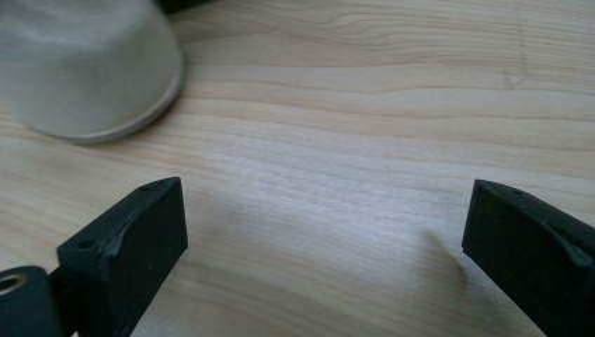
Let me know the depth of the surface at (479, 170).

About 0.130 m

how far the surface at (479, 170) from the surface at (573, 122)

About 0.052 m

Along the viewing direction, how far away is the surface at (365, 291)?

About 0.111 m

